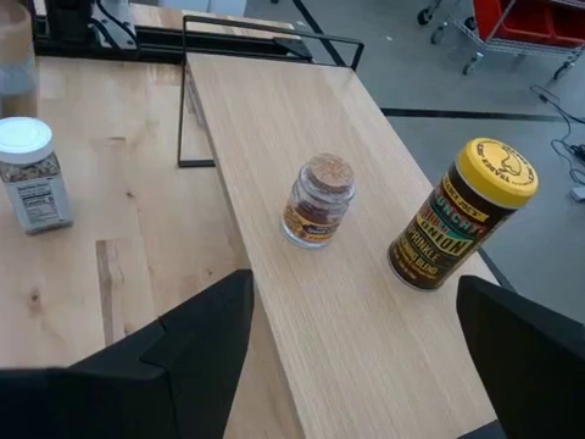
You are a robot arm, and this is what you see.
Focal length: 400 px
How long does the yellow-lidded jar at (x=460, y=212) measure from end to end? 11.4 centimeters.
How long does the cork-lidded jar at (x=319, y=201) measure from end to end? 6.8 centimeters.
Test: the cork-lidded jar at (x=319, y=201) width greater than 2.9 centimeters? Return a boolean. true
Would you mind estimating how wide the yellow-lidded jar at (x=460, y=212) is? About 4.4 centimeters.
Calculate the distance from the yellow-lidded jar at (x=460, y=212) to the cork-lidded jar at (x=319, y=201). roughly 8.6 centimeters
